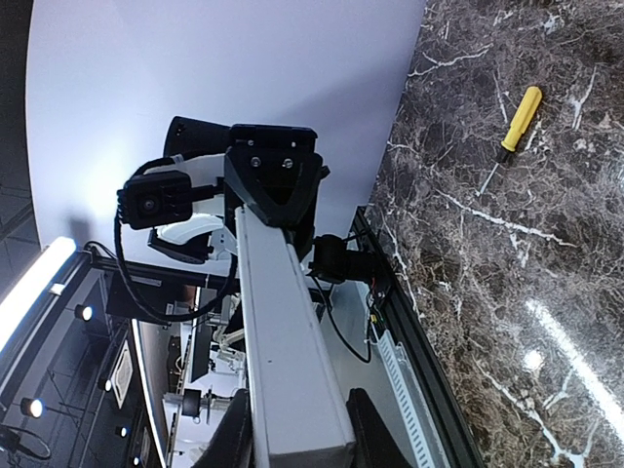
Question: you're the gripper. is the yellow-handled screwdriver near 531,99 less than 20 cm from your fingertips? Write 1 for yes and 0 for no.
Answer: 0

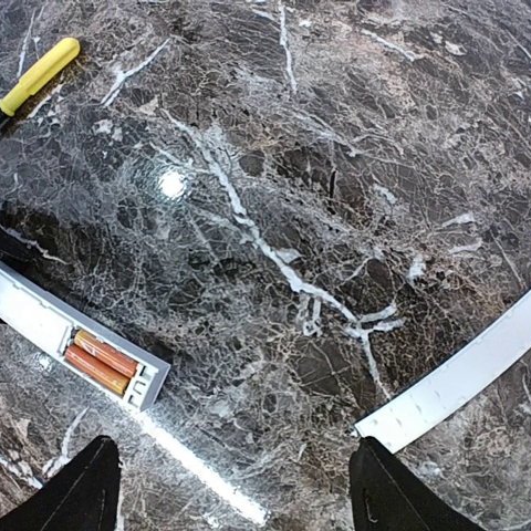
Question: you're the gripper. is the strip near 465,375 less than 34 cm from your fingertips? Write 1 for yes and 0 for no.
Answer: 1

